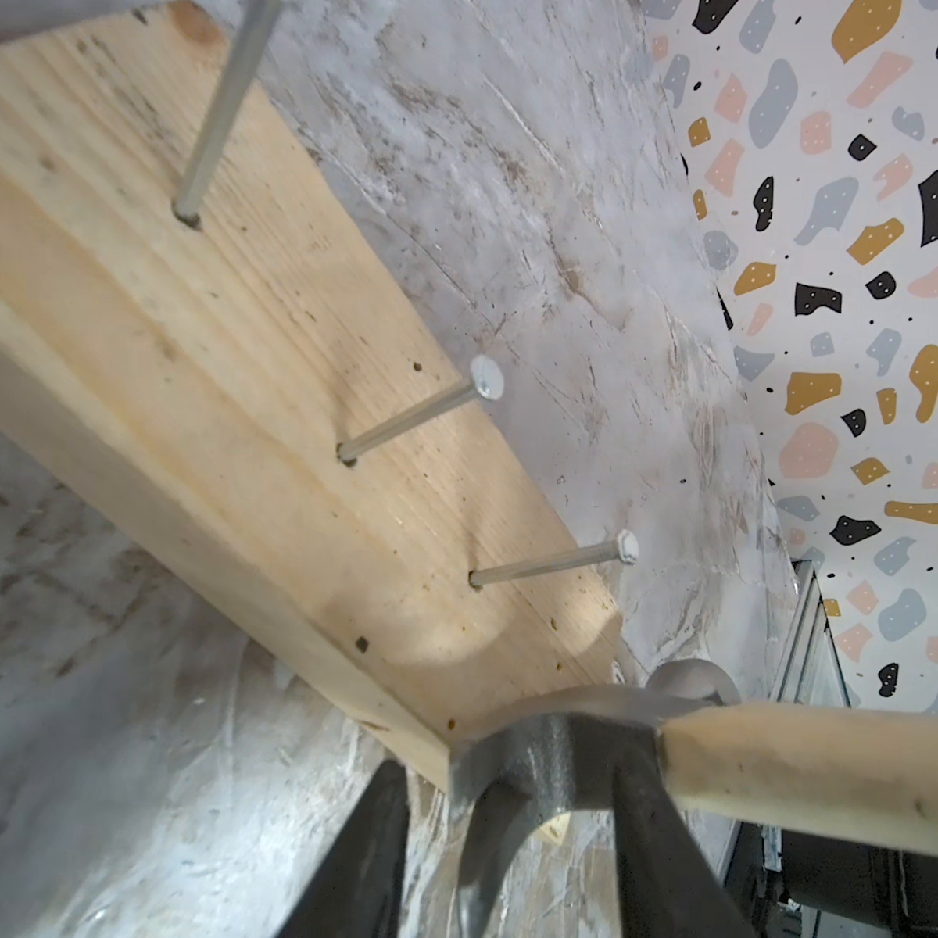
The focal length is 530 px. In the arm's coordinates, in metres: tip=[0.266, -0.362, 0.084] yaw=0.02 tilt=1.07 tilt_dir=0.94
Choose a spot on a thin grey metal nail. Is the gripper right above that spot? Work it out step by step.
Thin grey metal nail: at (483, 385)
Spot straight below the gripper: (299, 749)
Error right in the image ≈ -0.024 m, ignoring height (the point only appears right of the landing spot because of the viewpoint)
Error up in the image ≈ 0.058 m
Image right, in the arm's axes = (cos(yaw), sin(yaw)) = (cos(0.02), sin(0.02)) = (1.000, 0.020)
Image up, in the arm's axes = (-sin(yaw), cos(yaw)) = (-0.020, 1.000)
Move = error right · image right + error up · image up = -0.024 · (1.000, 0.020) + 0.058 · (-0.020, 1.000) = (-0.025, 0.058) m
Goal = tip + move = (0.266, -0.362) + (-0.025, 0.058) = (0.241, -0.304) m
Length of the move = √((-0.025)² + 0.058²) = 0.063 m
Lined up (within 0.02 m)? 0.063 ≥ 0.02, so no
